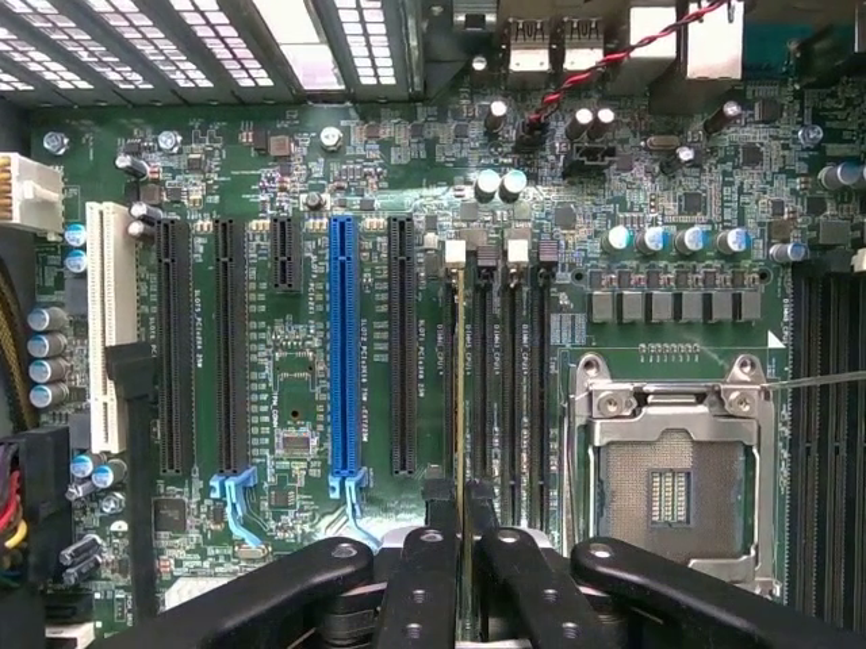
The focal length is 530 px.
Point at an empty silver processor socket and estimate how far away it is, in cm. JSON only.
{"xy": [670, 488], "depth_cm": 19.2}
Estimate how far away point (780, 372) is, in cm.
19.2
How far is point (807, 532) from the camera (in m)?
0.192
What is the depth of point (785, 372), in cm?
19.2
